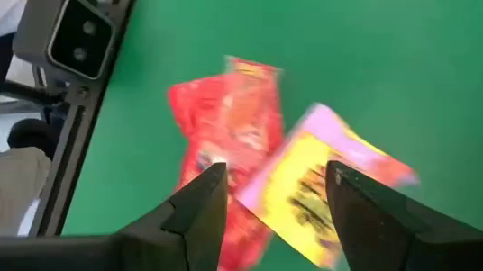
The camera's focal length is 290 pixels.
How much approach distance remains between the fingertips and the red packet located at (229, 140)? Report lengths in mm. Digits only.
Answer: 75
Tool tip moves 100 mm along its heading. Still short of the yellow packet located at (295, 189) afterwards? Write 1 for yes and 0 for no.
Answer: 0
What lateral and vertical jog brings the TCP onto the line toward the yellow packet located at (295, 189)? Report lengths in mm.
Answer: right 19; down 43
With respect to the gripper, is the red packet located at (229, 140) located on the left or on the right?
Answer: left
